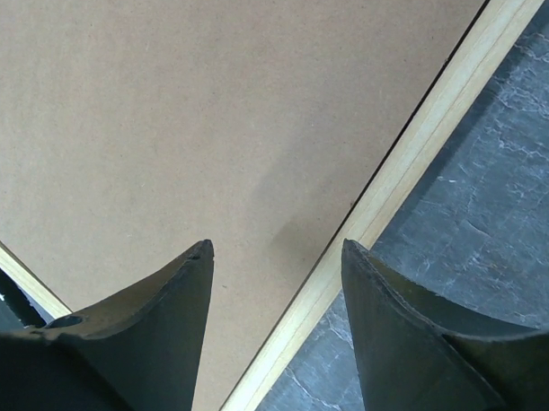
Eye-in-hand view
In this picture, how far from the camera is the surface at (425, 79)?
(a) 21.2 centimeters
(b) 14.6 centimeters
b
I want to know how far the surface at (147, 344) is from the camera.
(a) 7.8 centimeters
(b) 11.6 centimeters
a
Tell me the distance from the camera to the surface at (431, 12).
(a) 14.2 centimeters
(b) 9.7 centimeters
(c) 6.6 centimeters
a
